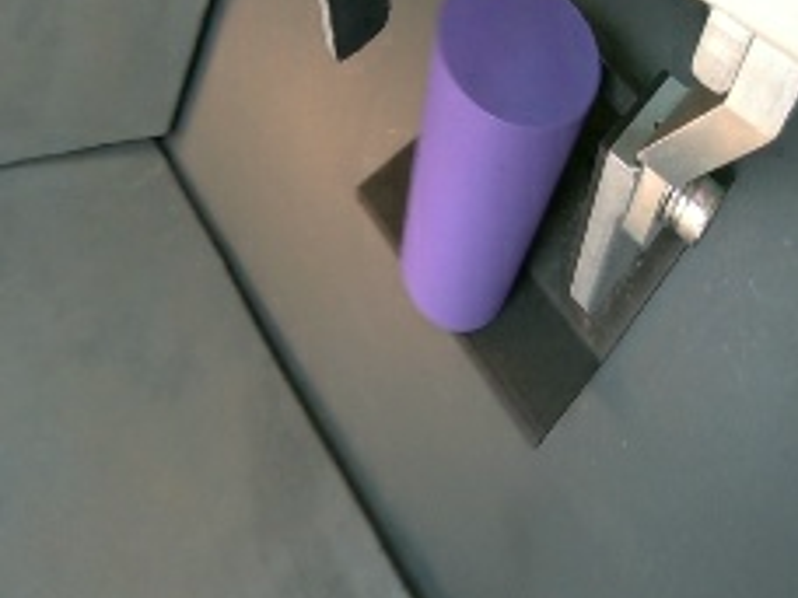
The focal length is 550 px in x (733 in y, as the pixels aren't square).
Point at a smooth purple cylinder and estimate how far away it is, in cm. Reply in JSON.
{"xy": [516, 68], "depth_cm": 15.6}
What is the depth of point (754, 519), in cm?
21.2
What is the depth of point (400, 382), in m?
0.30
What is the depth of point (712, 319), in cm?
21.5
